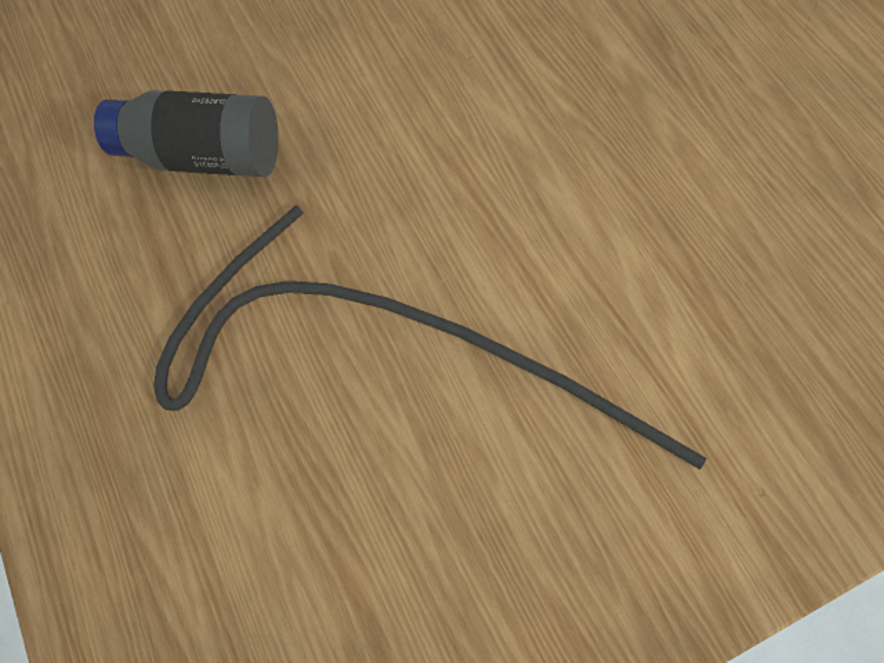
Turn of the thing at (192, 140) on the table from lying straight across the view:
7°
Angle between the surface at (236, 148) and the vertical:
38°
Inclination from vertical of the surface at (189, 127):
63°
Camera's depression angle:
71°
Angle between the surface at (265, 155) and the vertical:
0°
